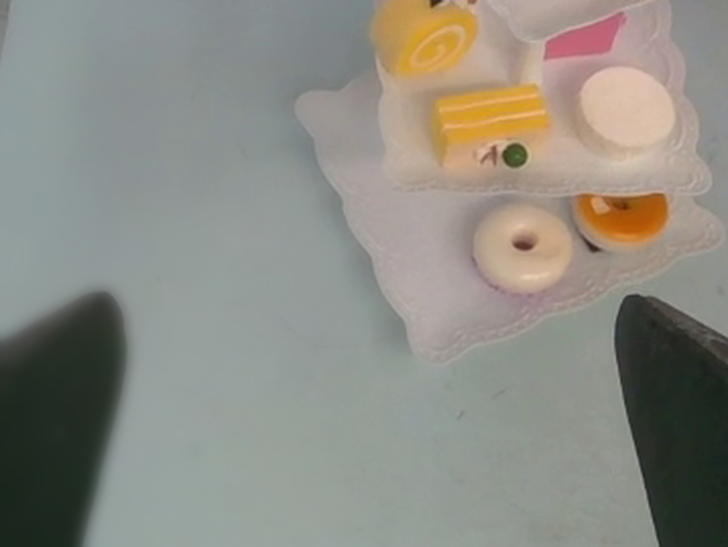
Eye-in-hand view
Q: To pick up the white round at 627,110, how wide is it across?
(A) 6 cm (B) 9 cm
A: A
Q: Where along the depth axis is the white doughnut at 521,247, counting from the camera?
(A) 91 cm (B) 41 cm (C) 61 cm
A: C
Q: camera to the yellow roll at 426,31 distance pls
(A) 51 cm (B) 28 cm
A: A
